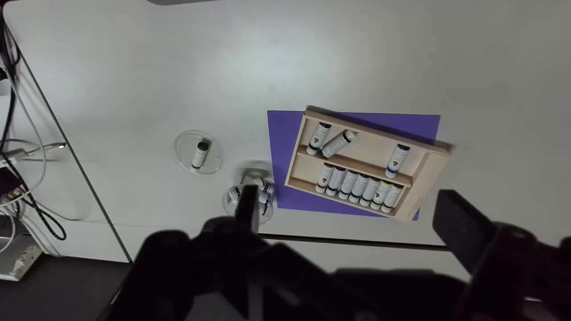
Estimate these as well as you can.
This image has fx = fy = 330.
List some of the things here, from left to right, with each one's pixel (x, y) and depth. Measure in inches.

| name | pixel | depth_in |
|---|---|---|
| clear round plastic dish | [185, 145] | 29.6 |
| purple sheet | [283, 126] | 26.6 |
| wooden box | [369, 154] | 26.4 |

